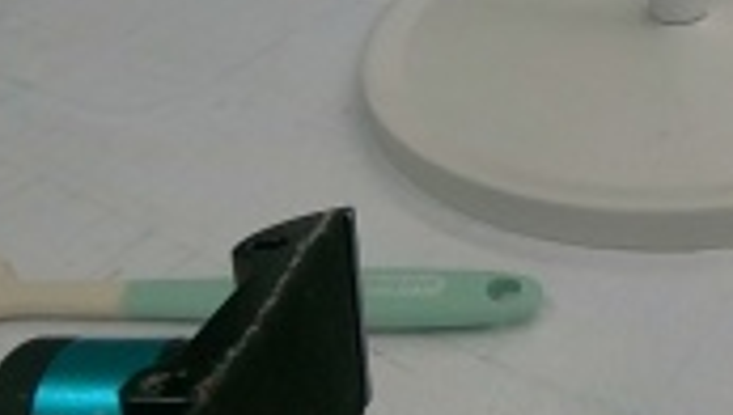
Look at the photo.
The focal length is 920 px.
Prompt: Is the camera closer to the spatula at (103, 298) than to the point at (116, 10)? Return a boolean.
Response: True

